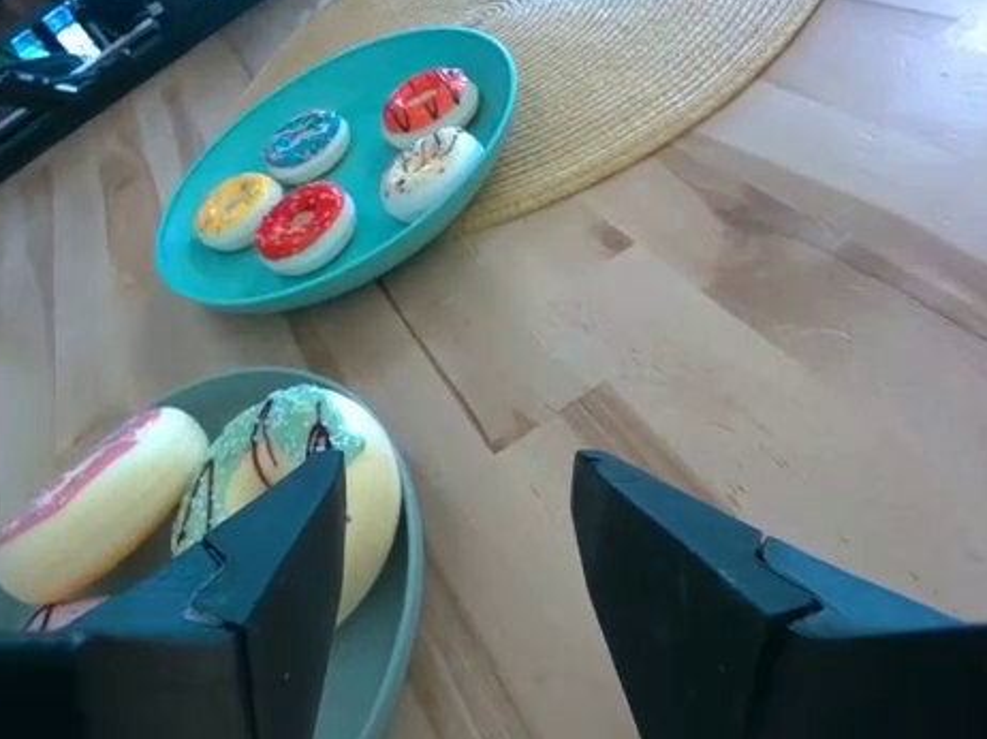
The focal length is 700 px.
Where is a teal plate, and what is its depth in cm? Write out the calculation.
Location: (227, 280)
Endpoints: (171, 288), (511, 62)
Size in pixels = √((511 - 171)² + (288 - 62)²) = 408 px
Real size ≈ 19.4 cm
Depth = focal length · real size / size in pixels = 700 · 19.4 / 408 = 33.3 cm
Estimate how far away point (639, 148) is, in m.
0.285
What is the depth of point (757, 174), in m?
0.251
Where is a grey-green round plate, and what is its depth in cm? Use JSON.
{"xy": [374, 639], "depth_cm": 20.1}
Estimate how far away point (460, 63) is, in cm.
35.3
